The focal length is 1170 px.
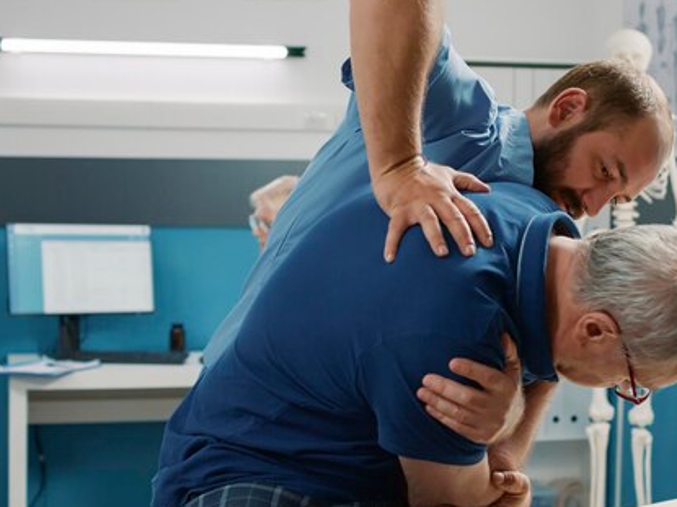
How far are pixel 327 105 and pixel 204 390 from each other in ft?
10.3

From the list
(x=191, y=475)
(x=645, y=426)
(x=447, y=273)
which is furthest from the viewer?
(x=645, y=426)

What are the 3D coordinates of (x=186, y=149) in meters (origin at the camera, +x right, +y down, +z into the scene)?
(-0.58, -0.40, 4.49)

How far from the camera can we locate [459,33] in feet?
15.3

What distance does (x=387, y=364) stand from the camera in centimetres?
123

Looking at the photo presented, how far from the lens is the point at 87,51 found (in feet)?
14.5

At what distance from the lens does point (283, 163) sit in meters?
4.49

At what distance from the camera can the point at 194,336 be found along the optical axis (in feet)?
14.8

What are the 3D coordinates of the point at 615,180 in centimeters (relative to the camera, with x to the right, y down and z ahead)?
(40, -11, 166)

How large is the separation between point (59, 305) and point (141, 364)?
0.39m

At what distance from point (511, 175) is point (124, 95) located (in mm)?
3074

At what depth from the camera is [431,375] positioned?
1.21 meters

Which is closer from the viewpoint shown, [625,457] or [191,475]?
[191,475]

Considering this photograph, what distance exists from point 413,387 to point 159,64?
3448 millimetres

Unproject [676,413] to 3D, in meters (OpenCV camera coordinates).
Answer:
(1.16, 0.55, 3.98)

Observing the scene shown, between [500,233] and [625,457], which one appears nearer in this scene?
[500,233]

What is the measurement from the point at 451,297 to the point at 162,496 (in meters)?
0.52

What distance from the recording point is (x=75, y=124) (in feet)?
14.4

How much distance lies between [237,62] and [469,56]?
2.98 ft

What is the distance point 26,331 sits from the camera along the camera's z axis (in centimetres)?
442

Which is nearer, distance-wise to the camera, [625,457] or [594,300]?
[594,300]

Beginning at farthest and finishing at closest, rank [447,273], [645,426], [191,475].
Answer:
[645,426] → [191,475] → [447,273]

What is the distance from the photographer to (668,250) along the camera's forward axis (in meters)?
1.30
